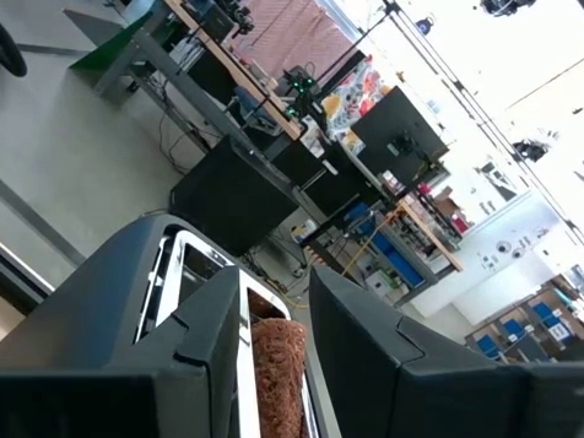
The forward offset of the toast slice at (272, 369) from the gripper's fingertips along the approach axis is 0.063 meters.
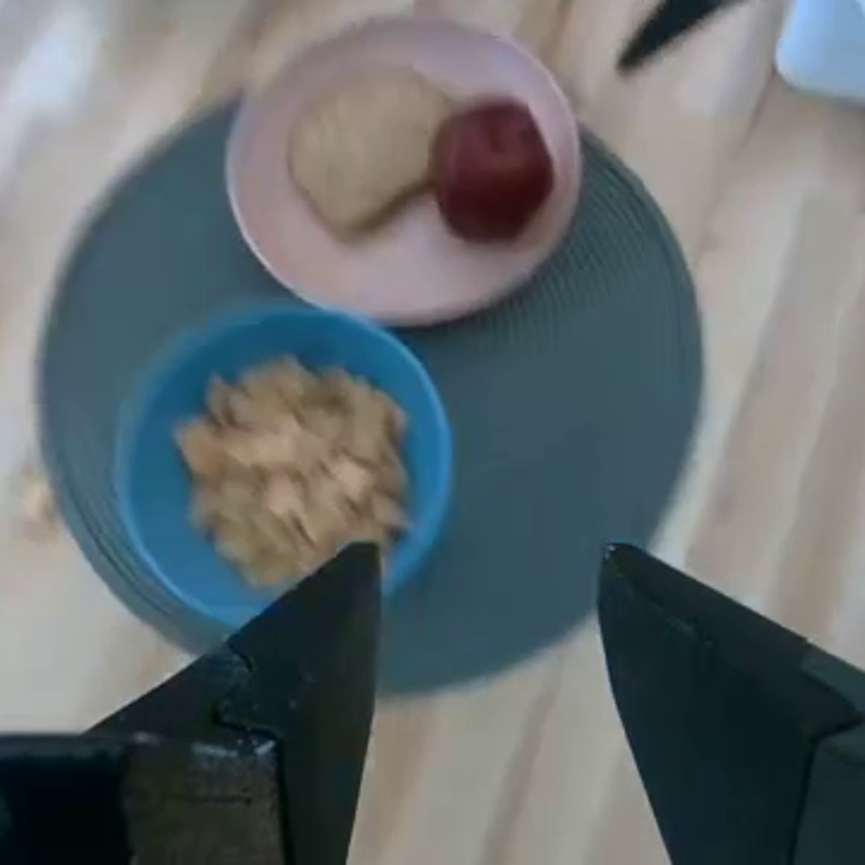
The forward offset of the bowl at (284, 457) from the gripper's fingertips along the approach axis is 0.255 meters.
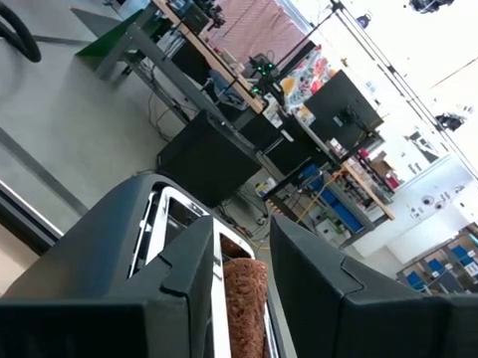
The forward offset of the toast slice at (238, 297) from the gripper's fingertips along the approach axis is 0.064 meters.
